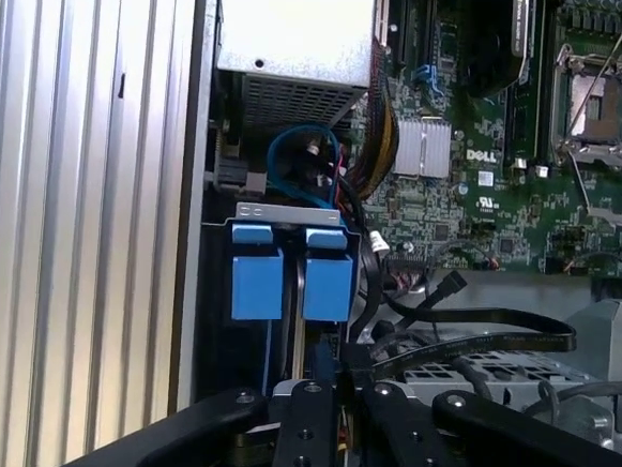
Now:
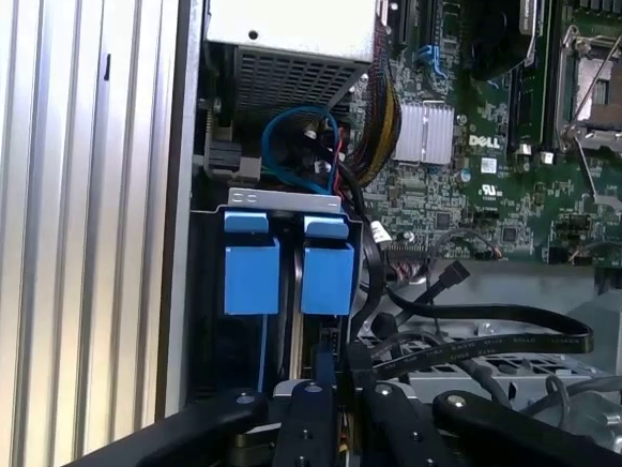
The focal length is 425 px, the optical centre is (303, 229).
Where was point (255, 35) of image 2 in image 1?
[261, 64]
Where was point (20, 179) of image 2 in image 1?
[38, 191]
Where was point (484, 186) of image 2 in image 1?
[481, 199]
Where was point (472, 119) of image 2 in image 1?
[469, 134]
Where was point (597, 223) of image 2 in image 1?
[593, 234]
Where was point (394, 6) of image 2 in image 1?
[393, 28]
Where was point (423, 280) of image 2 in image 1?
[422, 289]
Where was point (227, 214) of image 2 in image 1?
[235, 227]
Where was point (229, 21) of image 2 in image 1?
[238, 52]
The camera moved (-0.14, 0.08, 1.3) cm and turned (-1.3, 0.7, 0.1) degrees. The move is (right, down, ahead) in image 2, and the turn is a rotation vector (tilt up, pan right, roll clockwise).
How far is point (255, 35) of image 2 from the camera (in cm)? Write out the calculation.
In image 1: (261, 64)
Lens distortion: small
Without the rotation = (261, 64) rotated by (1.3, -0.7, -0.1) degrees = (255, 53)
Shift in y = 53 - 35 = 18 px
Pixels from centre = 53 - 229 = -176 px
Depth = (focal length * move down - pixels from centre * move ahead) / shift = (425 * 0.08 - (-176) * 1.3) / 18 = (34 - (-228.8)) / 18 = 262.8 / 18 = 14.6 cm
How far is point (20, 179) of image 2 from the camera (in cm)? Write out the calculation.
In image 1: (38, 191)
Lens distortion: small
Without the rotation = (38, 191) rotated by (1.3, -0.7, -0.1) degrees = (30, 181)
Shift in x = 30 - 20 = 10 px
Pixels from centre = 30 - 303 = -273 px
Depth = (focal length * move right - pixels from centre * move ahead) / shift = (425 * (-0.14) - (-273) * 1.3) / 10 = (-59.5 - (-354.9)) / 10 = 295.4 / 10 = 29.5 cm
